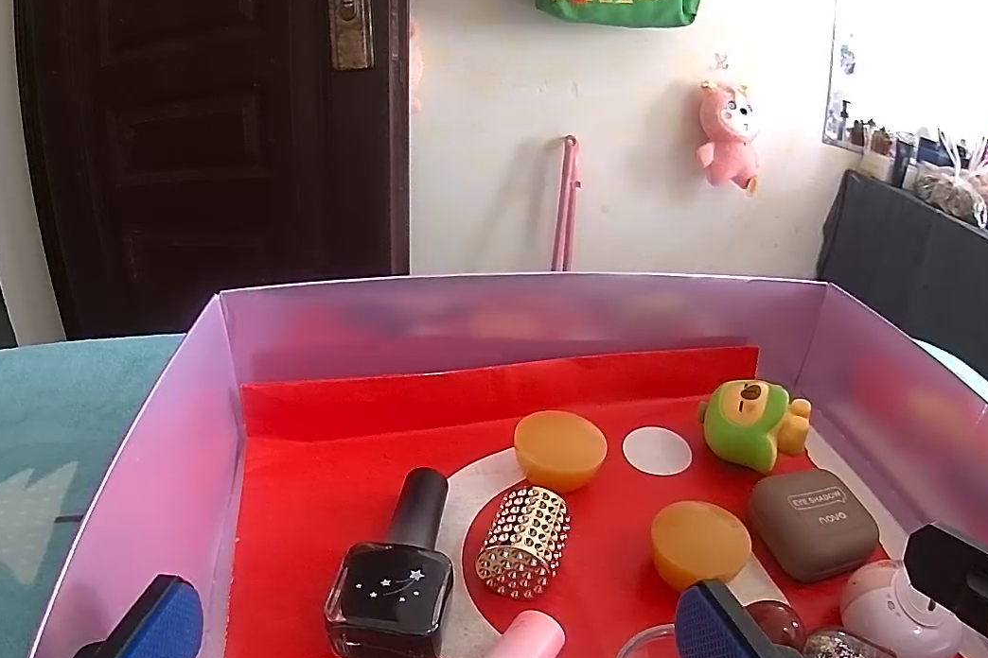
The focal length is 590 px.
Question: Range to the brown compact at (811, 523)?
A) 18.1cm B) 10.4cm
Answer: A)

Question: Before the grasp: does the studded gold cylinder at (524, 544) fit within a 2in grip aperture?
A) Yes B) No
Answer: A)

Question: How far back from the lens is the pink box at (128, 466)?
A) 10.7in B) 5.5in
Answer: B)

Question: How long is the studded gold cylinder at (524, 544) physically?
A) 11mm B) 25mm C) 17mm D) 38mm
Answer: D)

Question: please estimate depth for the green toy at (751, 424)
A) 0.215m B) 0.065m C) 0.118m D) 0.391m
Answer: A)

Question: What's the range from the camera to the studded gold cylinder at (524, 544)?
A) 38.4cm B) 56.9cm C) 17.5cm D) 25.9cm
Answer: C)

